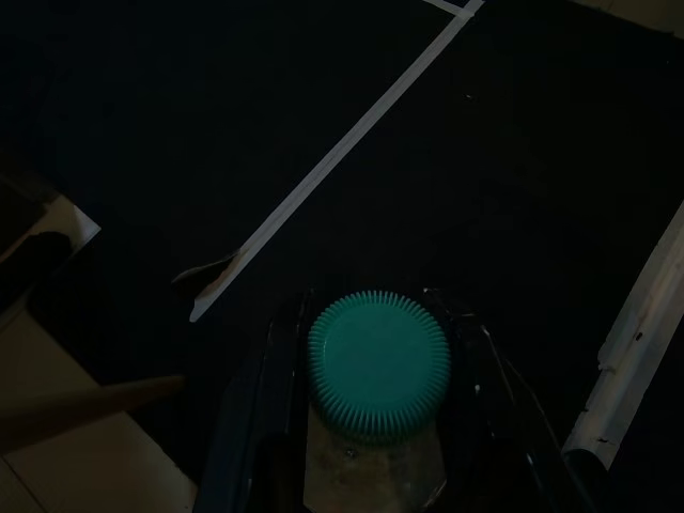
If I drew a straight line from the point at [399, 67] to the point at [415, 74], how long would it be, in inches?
1.8
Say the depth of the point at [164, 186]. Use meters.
0.976
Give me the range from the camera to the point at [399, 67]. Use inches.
41.8
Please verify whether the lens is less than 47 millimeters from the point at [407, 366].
No.
